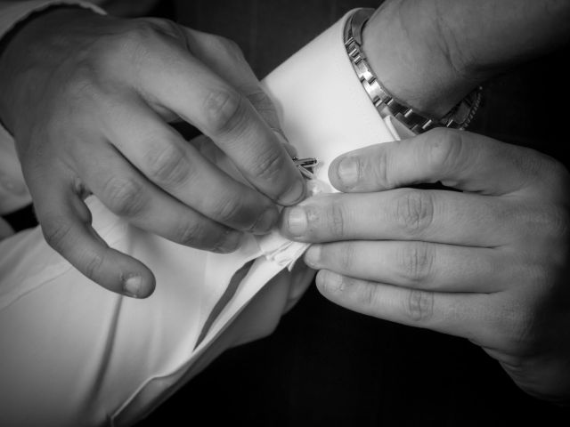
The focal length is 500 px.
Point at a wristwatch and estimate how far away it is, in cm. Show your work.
Pixel: (392, 102)
Edges: (344, 42), (463, 129)
Apparent span = sqrt((463 - 344)**2 + (129 - 42)**2) = 147 px
Physical span ~ 6.0 cm
Depth = focal length * physical span / apparent span = 500 * 6.0 / 147 = 20.4 cm
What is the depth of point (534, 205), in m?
0.187
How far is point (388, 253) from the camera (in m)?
0.191
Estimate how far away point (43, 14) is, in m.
0.271
